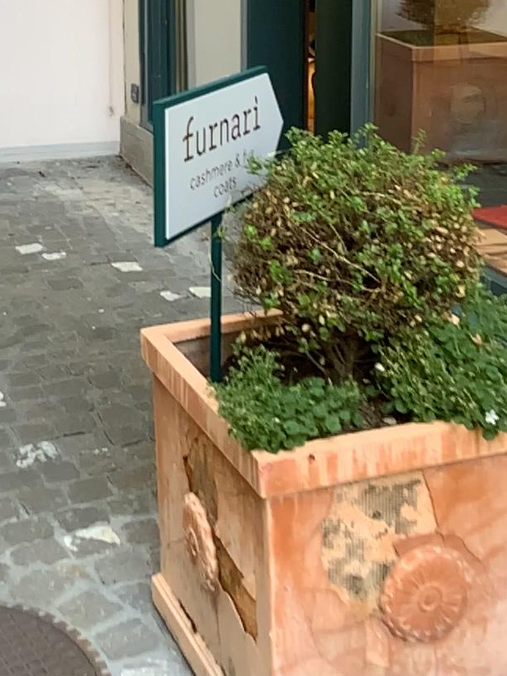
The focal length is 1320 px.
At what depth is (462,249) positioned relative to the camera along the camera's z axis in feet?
7.04

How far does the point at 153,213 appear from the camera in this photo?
2.06 metres

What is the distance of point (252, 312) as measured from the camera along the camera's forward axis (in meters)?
2.18

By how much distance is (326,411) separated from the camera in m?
2.01

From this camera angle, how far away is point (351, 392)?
2.07 meters

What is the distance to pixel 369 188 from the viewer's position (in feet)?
6.85

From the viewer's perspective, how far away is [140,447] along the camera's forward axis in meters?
3.18

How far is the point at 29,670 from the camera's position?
2.42 m
